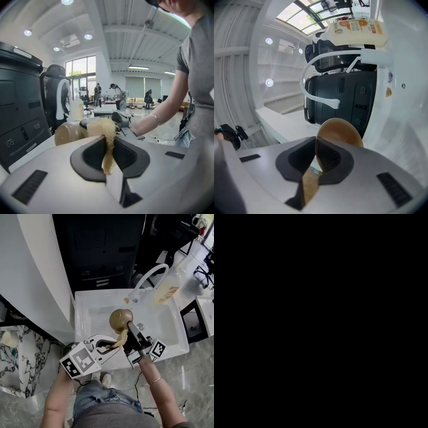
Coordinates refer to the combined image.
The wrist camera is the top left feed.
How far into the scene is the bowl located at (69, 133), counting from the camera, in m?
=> 0.124 meters
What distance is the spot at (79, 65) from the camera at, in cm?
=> 452.5 centimeters
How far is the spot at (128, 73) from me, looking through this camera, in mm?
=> 4311 millimeters
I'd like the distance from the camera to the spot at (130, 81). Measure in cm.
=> 444.3 centimeters
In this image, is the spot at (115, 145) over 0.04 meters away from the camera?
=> Yes
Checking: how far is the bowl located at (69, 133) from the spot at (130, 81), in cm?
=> 515.1 centimeters
